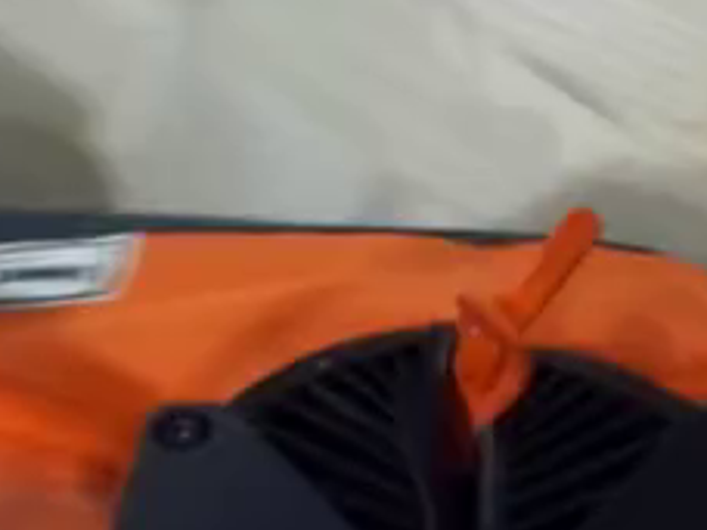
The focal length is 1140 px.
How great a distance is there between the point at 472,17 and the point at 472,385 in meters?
0.143

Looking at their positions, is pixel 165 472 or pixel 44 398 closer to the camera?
pixel 165 472

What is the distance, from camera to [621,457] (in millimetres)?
161

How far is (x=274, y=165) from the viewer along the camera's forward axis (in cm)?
30.9

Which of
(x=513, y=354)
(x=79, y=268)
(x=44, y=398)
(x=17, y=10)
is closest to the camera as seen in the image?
(x=513, y=354)

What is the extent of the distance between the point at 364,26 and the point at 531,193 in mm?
63

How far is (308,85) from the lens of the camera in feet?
1.007

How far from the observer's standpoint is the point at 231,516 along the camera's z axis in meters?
0.149

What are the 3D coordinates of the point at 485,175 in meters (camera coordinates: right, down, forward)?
(0.035, -0.024, 0.297)

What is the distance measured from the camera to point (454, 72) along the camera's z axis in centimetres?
29.8

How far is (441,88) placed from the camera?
29.9 centimetres

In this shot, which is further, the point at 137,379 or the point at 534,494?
the point at 137,379

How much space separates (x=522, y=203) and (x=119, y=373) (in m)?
0.118

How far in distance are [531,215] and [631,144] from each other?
3.2cm

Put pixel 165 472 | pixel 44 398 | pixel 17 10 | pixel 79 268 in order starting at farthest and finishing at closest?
pixel 17 10
pixel 79 268
pixel 44 398
pixel 165 472

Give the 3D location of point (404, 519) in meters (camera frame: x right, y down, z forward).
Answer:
(0.007, 0.035, 0.156)

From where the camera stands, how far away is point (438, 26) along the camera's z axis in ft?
0.981

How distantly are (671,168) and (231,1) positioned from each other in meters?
0.126

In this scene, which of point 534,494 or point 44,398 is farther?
point 44,398

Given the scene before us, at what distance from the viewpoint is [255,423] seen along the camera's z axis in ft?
0.550

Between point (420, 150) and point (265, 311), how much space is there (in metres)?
0.096

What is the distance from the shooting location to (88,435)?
0.221m

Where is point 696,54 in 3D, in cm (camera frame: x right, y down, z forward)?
(8.8, -5.4, 28.5)
